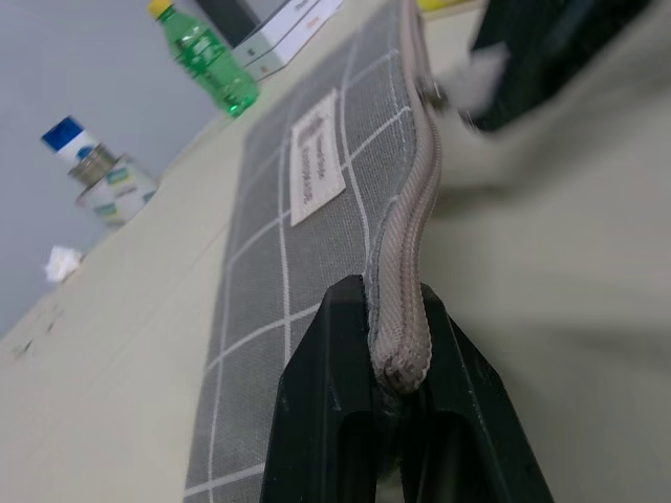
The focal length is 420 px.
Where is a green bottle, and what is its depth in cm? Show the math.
Position in the image: (196, 47)
Edge pixels: (185, 68), (217, 38)
Apparent size = √((217 - 185)² + (68 - 38)²) = 44 px
Physical size ≈ 5.3 cm
Depth = focal length · physical size / apparent size = 420 · 5.3 / 44 = 50.6 cm
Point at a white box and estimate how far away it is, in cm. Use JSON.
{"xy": [283, 52], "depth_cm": 55.0}
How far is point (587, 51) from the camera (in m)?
0.106
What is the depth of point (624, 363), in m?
0.085
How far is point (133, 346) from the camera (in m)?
0.256
